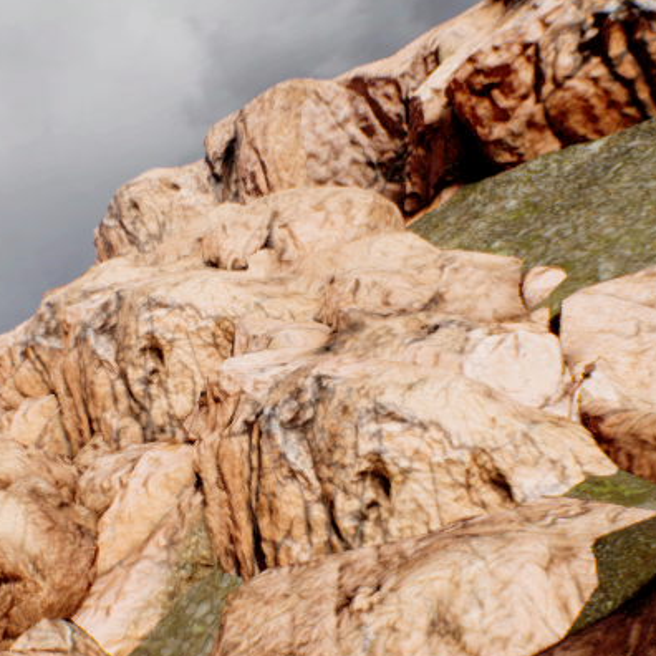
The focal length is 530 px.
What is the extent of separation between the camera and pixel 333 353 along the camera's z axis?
32.4 meters

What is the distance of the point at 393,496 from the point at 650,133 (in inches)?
1525

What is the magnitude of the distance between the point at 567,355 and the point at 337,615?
23.2 metres

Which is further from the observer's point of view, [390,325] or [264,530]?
[390,325]

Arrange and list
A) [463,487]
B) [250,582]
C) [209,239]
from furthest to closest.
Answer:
[209,239]
[463,487]
[250,582]

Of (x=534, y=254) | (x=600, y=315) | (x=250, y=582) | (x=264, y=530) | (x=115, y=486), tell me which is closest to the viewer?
(x=250, y=582)

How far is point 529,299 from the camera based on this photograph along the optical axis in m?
33.2

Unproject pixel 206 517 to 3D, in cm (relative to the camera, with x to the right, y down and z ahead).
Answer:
(-631, 982, 2581)

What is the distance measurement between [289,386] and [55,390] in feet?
115

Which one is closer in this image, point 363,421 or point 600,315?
point 363,421

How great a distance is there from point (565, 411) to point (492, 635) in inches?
821

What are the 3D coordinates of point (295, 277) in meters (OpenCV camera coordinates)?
(-3.43, -4.62, 51.96)

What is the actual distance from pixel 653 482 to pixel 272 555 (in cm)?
1432

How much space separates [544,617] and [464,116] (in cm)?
6059

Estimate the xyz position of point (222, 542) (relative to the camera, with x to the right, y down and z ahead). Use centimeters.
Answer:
(-529, 1077, 2502)

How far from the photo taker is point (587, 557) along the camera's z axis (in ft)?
17.9

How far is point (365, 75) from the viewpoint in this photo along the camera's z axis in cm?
8251

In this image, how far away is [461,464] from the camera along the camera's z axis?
20.5 meters

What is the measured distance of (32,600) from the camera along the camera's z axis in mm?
21839

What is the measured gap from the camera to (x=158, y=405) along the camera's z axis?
40.9 metres

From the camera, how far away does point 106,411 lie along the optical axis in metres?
41.4

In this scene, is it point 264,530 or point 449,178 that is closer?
point 264,530

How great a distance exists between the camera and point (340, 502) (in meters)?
20.7
